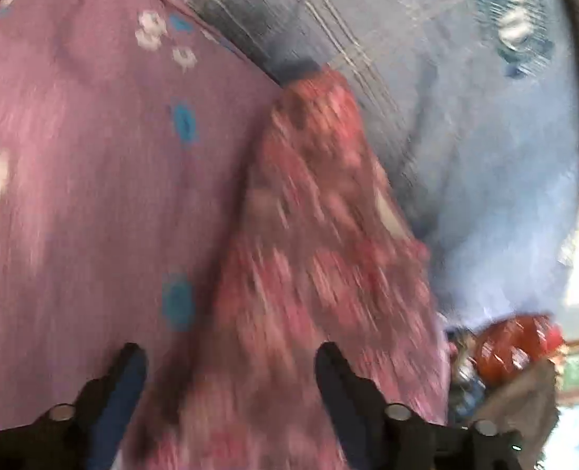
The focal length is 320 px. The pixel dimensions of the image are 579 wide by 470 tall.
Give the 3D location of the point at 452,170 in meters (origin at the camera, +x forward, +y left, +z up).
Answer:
(0.358, -0.203, 0.083)

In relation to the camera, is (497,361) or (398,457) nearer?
(398,457)

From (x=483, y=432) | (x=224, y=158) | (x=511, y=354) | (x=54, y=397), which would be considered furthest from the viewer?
(x=511, y=354)

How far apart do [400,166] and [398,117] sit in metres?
0.066

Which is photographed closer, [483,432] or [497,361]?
[483,432]

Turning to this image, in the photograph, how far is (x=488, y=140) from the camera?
32.4cm

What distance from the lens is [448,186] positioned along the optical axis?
37.9 centimetres

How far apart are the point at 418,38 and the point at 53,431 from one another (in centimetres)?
35.1

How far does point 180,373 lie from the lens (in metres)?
0.158

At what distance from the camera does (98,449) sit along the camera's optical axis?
59 millimetres

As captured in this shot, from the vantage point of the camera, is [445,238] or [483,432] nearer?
[483,432]

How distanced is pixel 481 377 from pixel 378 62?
768 millimetres

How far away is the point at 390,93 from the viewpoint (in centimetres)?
28.6

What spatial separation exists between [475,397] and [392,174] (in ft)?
2.041

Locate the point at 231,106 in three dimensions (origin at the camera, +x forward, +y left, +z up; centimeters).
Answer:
(23.7, 4.3, 10.1)

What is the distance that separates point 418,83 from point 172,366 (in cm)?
31.8

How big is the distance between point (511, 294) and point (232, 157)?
0.688 metres

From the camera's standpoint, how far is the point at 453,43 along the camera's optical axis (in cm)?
24.2

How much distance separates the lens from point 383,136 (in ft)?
1.066

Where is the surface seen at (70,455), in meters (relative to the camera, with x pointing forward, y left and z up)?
(0.049, 0.050, -0.052)

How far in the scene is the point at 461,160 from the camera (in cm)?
34.8

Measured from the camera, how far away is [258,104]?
0.891ft

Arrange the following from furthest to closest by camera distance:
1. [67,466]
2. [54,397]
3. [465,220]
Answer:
[465,220] > [54,397] > [67,466]
